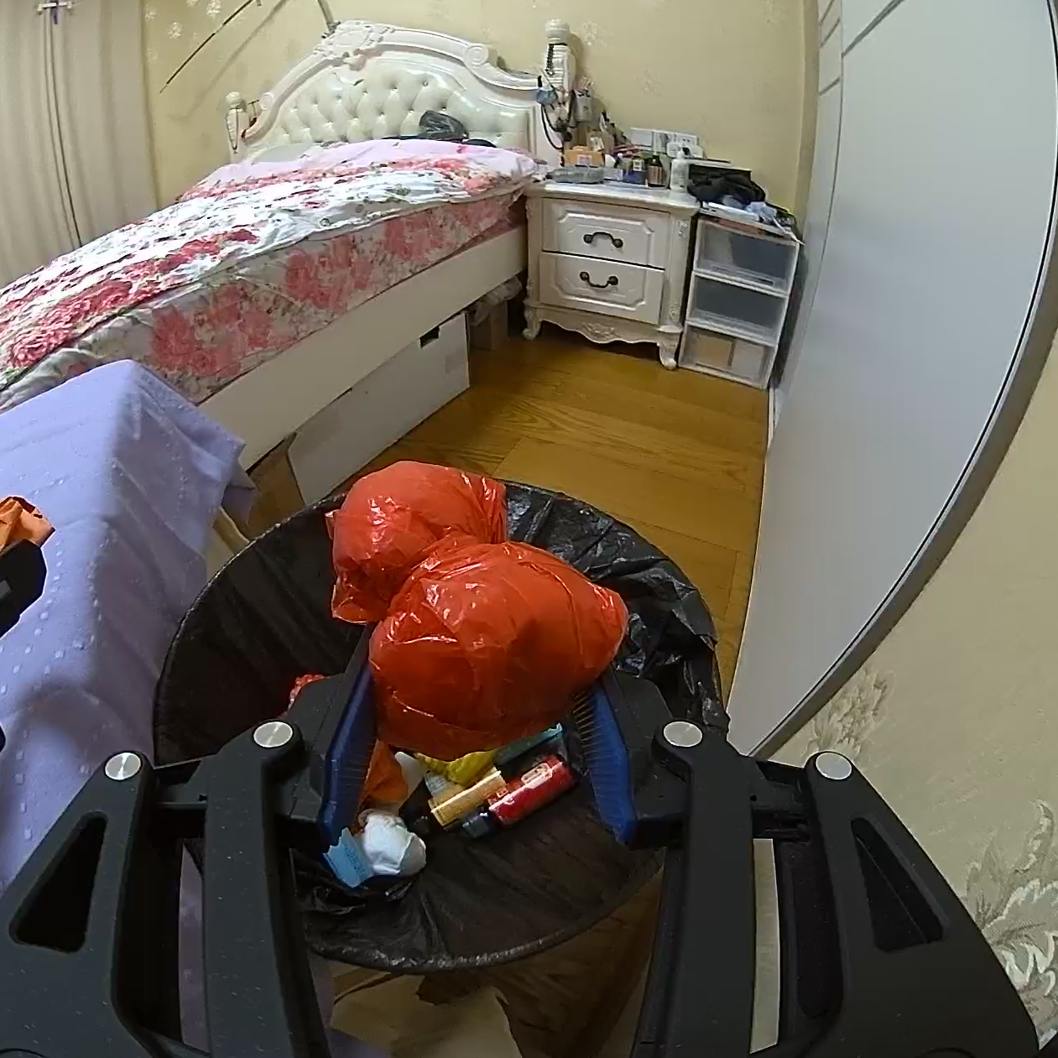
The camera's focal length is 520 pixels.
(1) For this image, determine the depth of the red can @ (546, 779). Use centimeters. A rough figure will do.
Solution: 26 centimeters
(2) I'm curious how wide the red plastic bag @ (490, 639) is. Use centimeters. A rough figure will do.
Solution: 4 centimeters
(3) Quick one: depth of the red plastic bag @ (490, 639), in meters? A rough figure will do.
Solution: 0.08 meters
